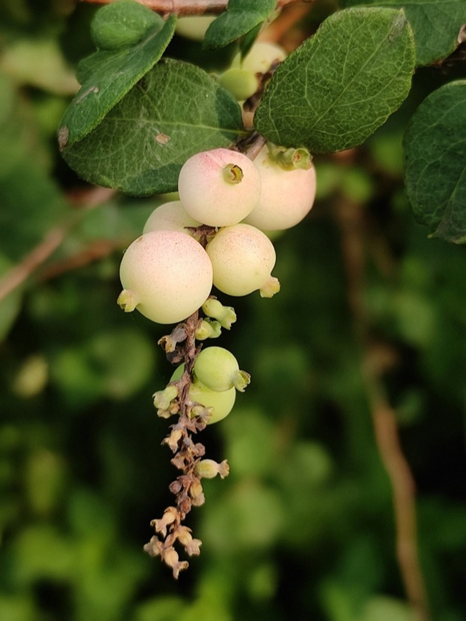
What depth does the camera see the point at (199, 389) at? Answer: approx. 15.7 centimetres
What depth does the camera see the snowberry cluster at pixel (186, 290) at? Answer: approx. 14.9 centimetres
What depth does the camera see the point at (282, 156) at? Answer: approx. 16.9 centimetres
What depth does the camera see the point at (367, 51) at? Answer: approx. 15.6 centimetres
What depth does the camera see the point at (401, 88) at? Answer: approx. 15.8 centimetres
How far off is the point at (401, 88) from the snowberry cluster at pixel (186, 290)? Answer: approx. 3.9 centimetres
